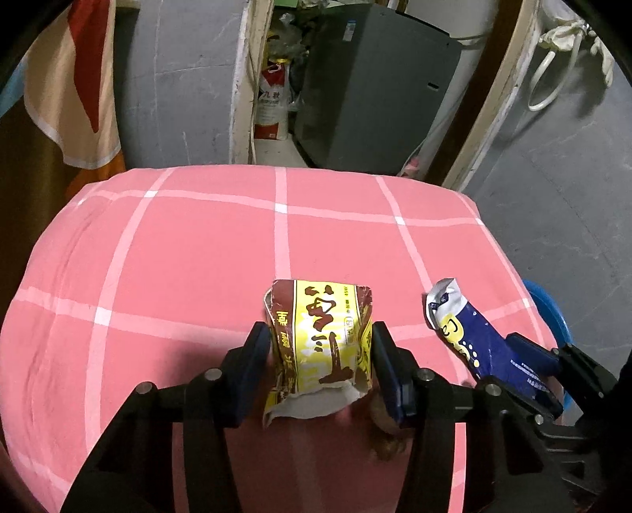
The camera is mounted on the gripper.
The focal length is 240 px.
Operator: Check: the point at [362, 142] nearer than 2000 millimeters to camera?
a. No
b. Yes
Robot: b
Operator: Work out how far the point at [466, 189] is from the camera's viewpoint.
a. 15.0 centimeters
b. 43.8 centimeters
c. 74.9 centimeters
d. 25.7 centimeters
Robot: c
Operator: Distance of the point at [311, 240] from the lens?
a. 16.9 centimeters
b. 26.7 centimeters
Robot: a
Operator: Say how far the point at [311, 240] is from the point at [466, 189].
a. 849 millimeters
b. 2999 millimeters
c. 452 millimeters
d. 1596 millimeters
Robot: a
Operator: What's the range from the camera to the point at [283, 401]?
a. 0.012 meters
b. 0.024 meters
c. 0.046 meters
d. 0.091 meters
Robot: d
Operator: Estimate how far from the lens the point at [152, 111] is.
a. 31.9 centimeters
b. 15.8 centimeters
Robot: a
